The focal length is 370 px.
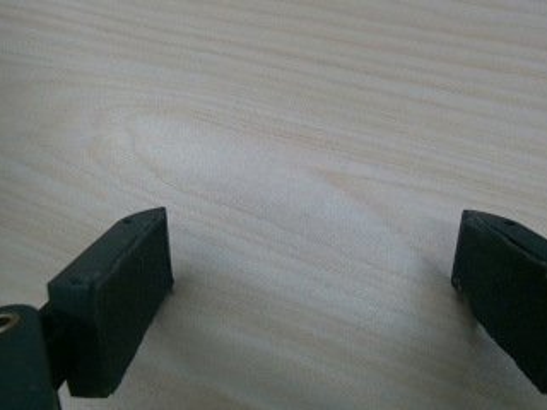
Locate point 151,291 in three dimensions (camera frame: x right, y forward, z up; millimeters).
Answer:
(-26, 80, -19)

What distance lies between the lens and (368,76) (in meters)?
0.14

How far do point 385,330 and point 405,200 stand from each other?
4.1cm

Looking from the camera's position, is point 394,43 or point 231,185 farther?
point 394,43

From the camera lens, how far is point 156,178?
0.12 meters

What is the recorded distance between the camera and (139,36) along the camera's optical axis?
0.509 feet

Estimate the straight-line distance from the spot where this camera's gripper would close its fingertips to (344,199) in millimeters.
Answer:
15

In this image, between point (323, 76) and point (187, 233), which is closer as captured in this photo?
point (187, 233)

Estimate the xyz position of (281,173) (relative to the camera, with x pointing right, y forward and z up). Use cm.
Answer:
(0.3, 12.0, 1.0)

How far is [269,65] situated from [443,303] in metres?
0.10

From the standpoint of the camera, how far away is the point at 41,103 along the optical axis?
0.14m

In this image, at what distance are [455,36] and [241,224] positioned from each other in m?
0.12

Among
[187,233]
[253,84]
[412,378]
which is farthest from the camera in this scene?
[253,84]

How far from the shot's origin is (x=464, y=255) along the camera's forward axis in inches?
3.28

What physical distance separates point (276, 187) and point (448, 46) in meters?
0.10

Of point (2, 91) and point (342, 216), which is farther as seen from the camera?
point (2, 91)

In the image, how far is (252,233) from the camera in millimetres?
110

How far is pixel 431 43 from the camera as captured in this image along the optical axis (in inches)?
5.90

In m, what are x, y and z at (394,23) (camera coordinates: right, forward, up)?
(0.051, 0.157, 0.078)

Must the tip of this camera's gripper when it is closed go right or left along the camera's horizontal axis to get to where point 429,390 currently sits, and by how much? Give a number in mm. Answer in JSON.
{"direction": "right", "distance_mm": 28}

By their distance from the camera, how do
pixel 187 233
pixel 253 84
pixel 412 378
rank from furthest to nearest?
1. pixel 253 84
2. pixel 187 233
3. pixel 412 378

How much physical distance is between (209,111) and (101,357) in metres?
0.09

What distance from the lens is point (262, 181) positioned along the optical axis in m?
0.12

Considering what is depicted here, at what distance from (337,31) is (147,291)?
0.426 feet

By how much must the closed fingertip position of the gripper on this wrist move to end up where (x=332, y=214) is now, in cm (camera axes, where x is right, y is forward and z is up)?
(0.8, 0.1, 0.4)

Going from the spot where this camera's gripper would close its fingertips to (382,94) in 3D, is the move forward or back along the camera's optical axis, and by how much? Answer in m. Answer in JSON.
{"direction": "forward", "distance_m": 0.024}

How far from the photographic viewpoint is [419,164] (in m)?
0.12
